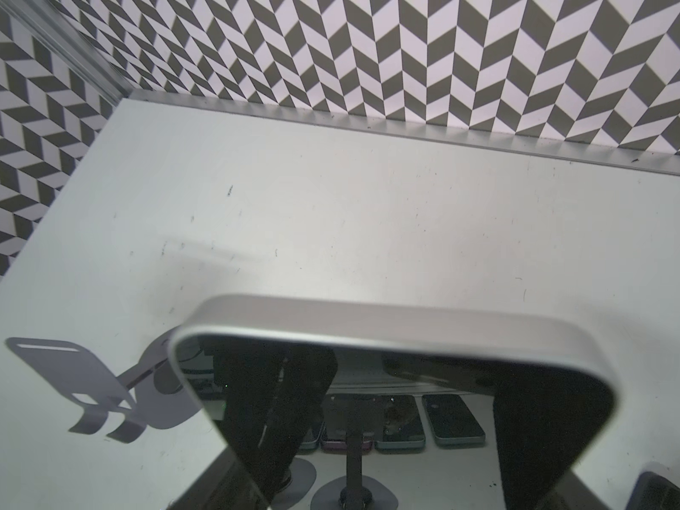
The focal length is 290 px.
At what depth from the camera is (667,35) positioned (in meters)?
0.192

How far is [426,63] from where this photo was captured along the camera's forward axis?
0.908 feet

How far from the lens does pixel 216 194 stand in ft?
1.155

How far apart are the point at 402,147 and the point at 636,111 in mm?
214

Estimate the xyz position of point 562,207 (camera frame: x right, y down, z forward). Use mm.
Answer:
(215, -43, 258)

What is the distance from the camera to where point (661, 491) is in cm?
16.4

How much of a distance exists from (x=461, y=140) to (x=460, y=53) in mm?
79

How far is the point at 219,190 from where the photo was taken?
1.159 feet

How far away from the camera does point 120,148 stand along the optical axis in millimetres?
418

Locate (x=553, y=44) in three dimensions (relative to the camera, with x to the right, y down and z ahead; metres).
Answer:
(0.177, -0.162, 0.225)

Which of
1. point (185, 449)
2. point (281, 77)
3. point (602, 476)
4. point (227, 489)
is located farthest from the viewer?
point (281, 77)

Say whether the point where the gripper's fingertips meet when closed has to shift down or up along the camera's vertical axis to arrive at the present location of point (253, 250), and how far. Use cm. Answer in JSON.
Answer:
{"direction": "up", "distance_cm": 5.8}

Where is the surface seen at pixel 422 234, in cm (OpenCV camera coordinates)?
(8.3, -1.8, 27.7)

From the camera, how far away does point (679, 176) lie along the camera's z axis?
0.244m

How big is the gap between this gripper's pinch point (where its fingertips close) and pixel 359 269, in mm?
189

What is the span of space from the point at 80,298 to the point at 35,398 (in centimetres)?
9.2

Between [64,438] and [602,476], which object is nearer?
[602,476]

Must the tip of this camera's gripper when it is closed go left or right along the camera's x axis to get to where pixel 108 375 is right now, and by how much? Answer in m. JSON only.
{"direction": "left", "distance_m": 0.157}

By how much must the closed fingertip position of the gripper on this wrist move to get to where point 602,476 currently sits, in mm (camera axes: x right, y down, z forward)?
(173, 91, 84)

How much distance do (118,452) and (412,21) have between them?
43.6 centimetres

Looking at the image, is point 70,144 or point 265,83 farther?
point 70,144

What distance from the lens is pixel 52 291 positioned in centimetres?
34.7

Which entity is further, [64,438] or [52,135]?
[52,135]

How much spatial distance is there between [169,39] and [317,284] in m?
0.330

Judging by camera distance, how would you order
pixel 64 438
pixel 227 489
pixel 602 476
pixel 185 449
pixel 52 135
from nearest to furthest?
pixel 227 489, pixel 602 476, pixel 185 449, pixel 64 438, pixel 52 135

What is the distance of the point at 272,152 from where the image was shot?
1.183 feet

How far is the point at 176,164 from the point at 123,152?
90 mm
